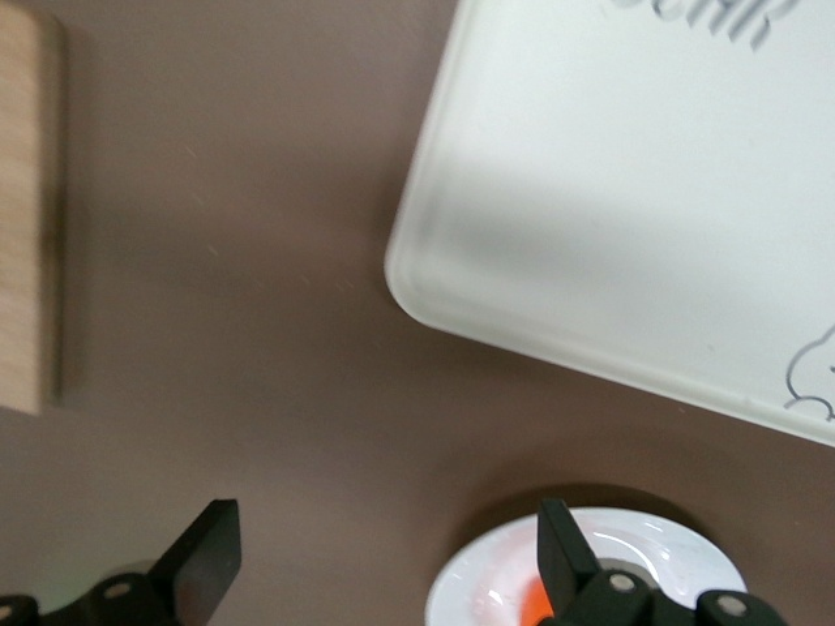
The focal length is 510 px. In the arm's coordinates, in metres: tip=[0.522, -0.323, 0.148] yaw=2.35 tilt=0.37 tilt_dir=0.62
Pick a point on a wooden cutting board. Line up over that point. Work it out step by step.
Wooden cutting board: at (30, 38)
Going straight down, the gripper lands at: (417, 315)
Error right in the image: about -0.182 m
Error up in the image: about 0.146 m
Image right, in the arm's axes = (cos(yaw), sin(yaw)) = (cos(2.35), sin(2.35)) = (-0.703, 0.711)
Image up, in the arm's axes = (-sin(yaw), cos(yaw)) = (-0.711, -0.703)
Move = error right * image right + error up * image up = -0.182 * (-0.703, 0.711) + 0.146 * (-0.711, -0.703) = (0.024, -0.232) m
New position = tip + move = (0.522, -0.323) + (0.024, -0.232) = (0.546, -0.555) m
Length of the move = sqrt(0.024^2 + (-0.232)^2) = 0.233 m
Lined up before moving (within 0.02 m)? 0.233 >= 0.02, so no
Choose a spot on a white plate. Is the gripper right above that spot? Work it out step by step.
White plate: at (479, 590)
Going straight down, the gripper lands at: (417, 315)
Error right in the image: about 0.042 m
Error up in the image: about -0.224 m
Image right, in the arm's axes = (cos(yaw), sin(yaw)) = (cos(2.35), sin(2.35)) = (-0.703, 0.711)
Image up, in the arm's axes = (-sin(yaw), cos(yaw)) = (-0.711, -0.703)
Move = error right * image right + error up * image up = 0.042 * (-0.703, 0.711) + (-0.224) * (-0.711, -0.703) = (0.130, 0.187) m
New position = tip + move = (0.522, -0.323) + (0.130, 0.187) = (0.652, -0.136) m
Length of the move = sqrt(0.130^2 + 0.187^2) = 0.228 m
Lined up (within 0.02 m)? 0.228 >= 0.02, so no
